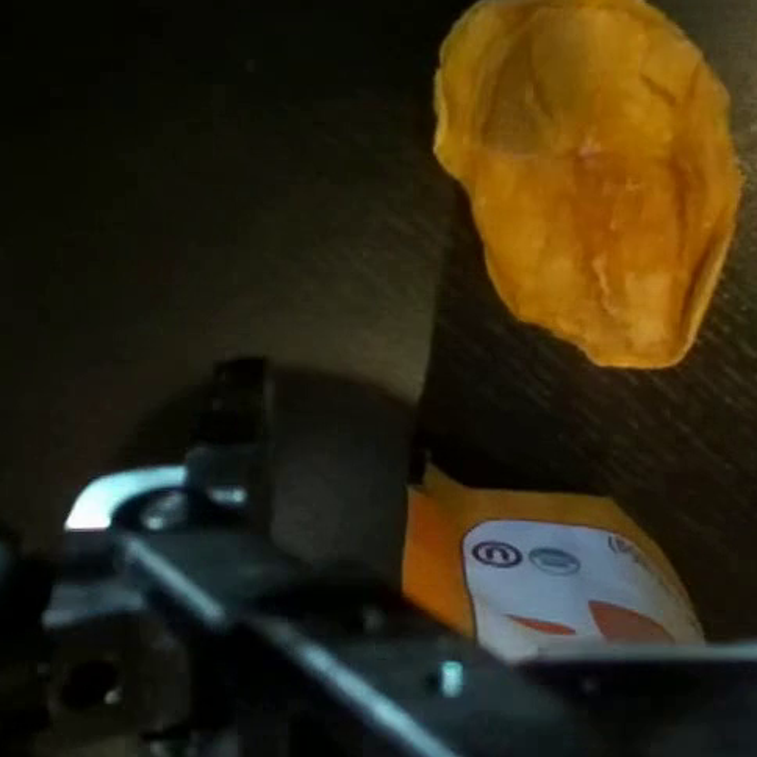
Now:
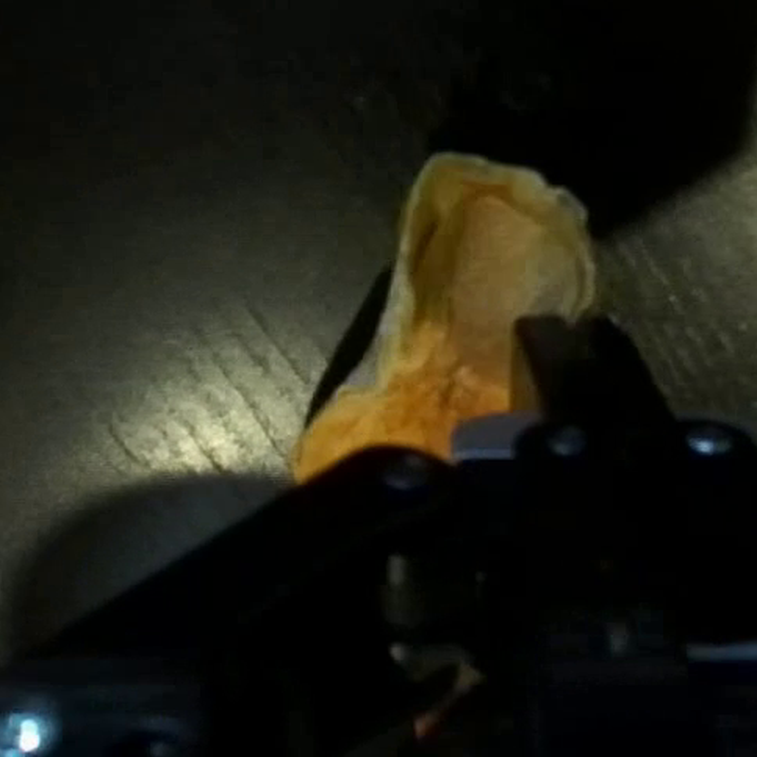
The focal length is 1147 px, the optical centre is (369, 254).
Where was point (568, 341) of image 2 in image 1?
on the gripper
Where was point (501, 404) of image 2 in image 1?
moved
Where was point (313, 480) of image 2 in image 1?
on the gripper
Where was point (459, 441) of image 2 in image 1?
on the gripper
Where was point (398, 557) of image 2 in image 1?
on the gripper
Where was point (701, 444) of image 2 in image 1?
on the gripper
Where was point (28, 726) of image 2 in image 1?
on the gripper
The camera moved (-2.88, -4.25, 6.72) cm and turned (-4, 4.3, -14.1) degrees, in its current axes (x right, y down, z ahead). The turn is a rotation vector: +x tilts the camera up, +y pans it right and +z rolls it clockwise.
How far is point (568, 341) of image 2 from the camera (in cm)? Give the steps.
Match in image 1: it moves with the camera, so can't triangulate
Depth ≈ 15.6 cm
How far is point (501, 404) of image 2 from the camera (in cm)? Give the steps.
Match in image 1: it moved, so can't triangulate
Depth ≈ 17.2 cm
